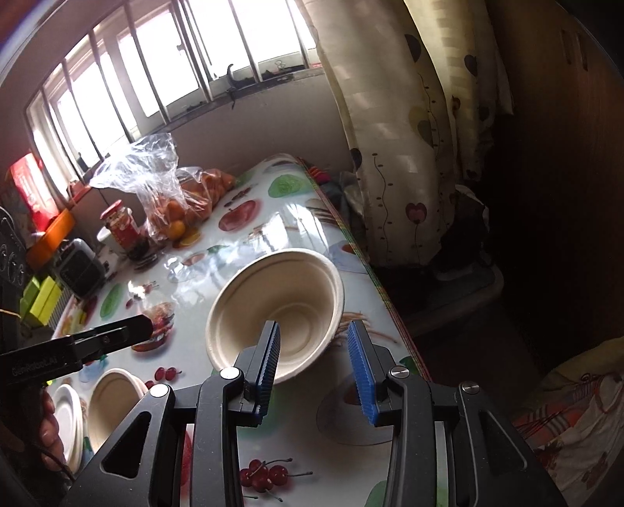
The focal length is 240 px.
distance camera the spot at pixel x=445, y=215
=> ~0.432 m.
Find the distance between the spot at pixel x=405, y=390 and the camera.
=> ~0.069 m.
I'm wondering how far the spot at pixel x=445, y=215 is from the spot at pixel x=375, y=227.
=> ~0.157 m.
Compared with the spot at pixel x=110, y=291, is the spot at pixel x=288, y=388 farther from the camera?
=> Nope.
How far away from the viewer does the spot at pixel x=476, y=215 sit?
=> ~0.482 m.
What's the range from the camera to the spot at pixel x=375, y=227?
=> ~0.456 m.
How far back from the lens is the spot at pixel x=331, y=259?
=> ~0.275 m.
